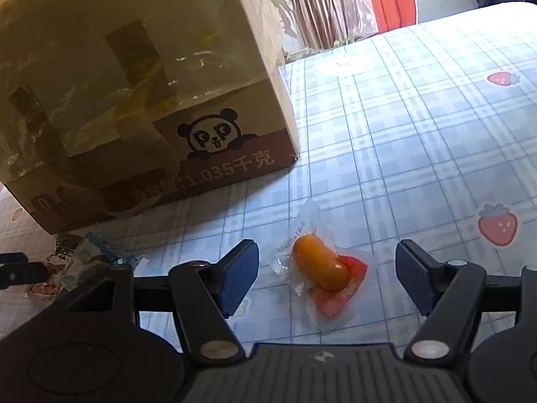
- Imagine wiping the image blank with a sideways stroke beginning at the right border. Does the box near column 122, row 84 vanish ahead of the centre point?
= no
- Which side of the photo is the box near column 122, row 84 on, left or right?
= left
